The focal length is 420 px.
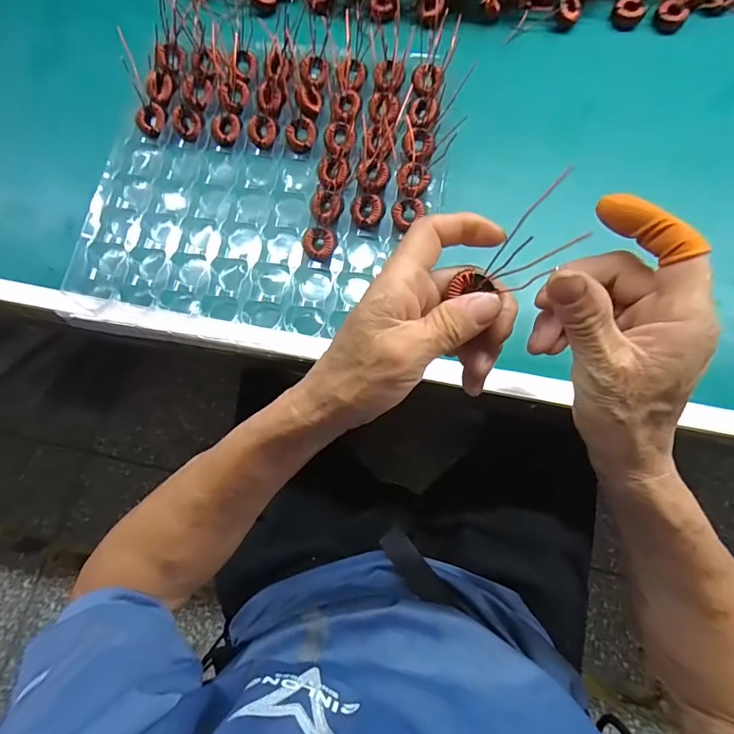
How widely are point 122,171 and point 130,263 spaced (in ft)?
0.29

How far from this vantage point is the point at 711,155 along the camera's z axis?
0.38m

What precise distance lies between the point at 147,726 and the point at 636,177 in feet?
1.68

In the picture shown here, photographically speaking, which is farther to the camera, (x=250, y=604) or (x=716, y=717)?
(x=250, y=604)

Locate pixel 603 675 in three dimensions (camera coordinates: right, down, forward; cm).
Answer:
(48.0, 62.7, 86.2)

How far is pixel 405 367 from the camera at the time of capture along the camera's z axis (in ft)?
0.68

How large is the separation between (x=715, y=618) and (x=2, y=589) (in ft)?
4.26

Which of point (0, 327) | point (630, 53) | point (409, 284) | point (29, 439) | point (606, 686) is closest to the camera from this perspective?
point (409, 284)

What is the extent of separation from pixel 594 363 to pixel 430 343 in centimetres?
8.2

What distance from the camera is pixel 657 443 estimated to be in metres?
0.22

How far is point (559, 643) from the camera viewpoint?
396 mm

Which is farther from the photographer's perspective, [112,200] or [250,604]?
[250,604]

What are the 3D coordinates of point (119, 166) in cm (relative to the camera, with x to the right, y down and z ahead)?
(-21.4, -17.3, 36.8)

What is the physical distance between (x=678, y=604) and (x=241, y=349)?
341 millimetres

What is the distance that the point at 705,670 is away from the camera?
267mm

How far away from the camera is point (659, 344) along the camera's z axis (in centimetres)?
20.4

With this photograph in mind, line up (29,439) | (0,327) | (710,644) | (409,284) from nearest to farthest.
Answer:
1. (409,284)
2. (710,644)
3. (0,327)
4. (29,439)

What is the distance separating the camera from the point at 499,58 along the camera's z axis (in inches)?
15.50

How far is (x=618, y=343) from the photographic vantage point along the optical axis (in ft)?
0.68

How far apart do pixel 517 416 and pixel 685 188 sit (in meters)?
0.26

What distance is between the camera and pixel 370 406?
220 mm

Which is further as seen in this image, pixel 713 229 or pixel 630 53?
pixel 630 53

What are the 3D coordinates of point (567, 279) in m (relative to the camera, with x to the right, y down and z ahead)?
(0.092, -0.040, 0.196)
